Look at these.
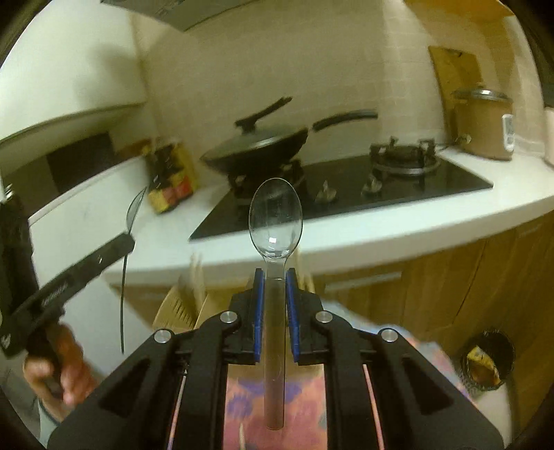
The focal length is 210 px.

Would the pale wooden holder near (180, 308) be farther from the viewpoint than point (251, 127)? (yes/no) No
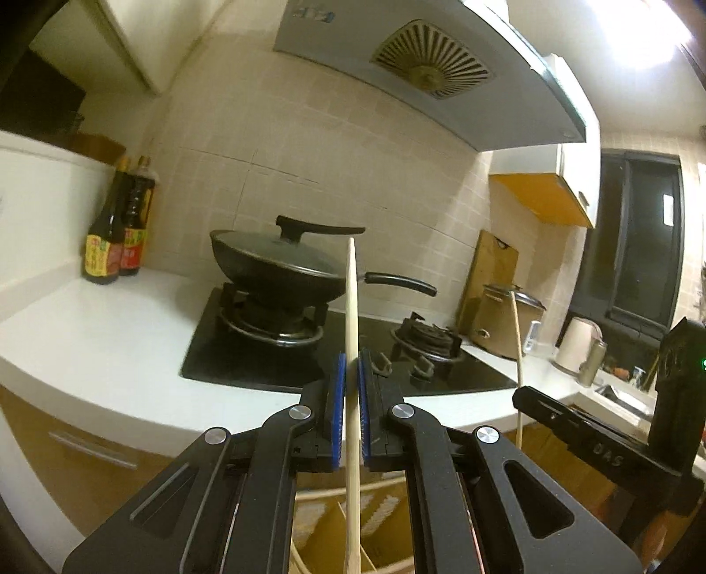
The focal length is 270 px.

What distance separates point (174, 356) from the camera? Roughly 30.6cm
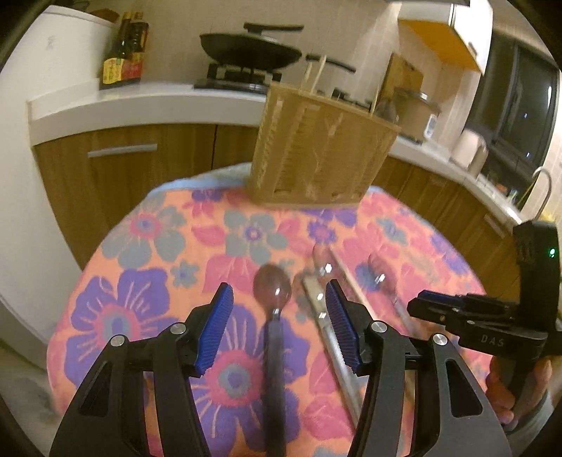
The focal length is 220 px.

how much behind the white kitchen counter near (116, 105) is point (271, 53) Roughly 18.9cm
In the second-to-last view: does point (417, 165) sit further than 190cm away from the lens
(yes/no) No
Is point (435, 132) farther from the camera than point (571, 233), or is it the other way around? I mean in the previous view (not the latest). Point (571, 233)
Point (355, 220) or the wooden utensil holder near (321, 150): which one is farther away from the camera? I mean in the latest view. Point (355, 220)
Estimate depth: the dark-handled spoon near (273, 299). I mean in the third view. Roughly 17.2cm
